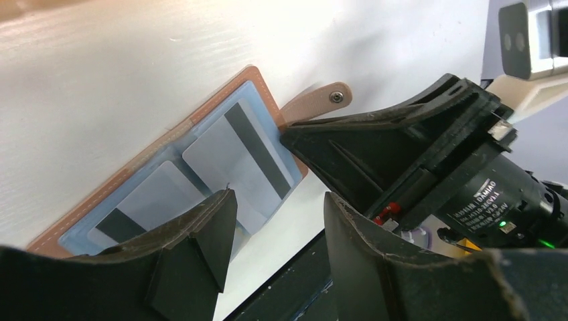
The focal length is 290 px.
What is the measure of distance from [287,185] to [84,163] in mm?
137

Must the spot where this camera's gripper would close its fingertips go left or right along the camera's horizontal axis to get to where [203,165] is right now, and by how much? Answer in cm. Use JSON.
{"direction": "left", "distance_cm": 4.8}

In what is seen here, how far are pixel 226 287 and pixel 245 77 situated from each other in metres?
0.156

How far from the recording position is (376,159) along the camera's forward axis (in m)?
0.186

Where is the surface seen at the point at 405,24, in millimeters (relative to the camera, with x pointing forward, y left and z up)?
(312, -127, 151)

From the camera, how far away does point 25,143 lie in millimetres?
125

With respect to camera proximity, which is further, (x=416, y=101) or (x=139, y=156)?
(x=416, y=101)

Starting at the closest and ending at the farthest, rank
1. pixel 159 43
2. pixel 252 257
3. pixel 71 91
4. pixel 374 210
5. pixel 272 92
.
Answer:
pixel 71 91 < pixel 159 43 < pixel 374 210 < pixel 272 92 < pixel 252 257

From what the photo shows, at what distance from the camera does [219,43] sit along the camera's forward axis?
17.4 centimetres

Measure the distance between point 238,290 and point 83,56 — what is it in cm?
18.9

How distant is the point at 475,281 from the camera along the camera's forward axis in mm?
32

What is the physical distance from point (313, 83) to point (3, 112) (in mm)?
187

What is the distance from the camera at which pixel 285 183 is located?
0.757 feet

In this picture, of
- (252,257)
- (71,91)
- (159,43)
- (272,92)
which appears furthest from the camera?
(252,257)

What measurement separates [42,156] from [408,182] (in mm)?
187

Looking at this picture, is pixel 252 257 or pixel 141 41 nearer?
pixel 141 41

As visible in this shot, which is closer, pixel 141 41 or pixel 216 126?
pixel 141 41

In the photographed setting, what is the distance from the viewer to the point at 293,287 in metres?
0.281

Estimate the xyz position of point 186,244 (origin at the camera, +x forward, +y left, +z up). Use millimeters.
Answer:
(81, 29, -23)

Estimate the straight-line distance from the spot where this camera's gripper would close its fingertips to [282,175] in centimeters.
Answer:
7.7

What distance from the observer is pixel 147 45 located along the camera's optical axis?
14.8cm

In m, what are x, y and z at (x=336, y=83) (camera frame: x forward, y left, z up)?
(0.241, -0.040, 0.067)

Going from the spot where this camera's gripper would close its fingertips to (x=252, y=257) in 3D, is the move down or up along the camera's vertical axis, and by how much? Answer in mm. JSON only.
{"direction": "down", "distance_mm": 60}

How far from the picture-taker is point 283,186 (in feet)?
0.753

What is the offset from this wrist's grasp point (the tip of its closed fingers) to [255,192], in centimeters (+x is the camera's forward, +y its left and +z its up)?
(6.0, 1.9, -0.4)

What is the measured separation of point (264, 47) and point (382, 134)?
0.098 meters

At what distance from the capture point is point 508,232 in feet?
0.560
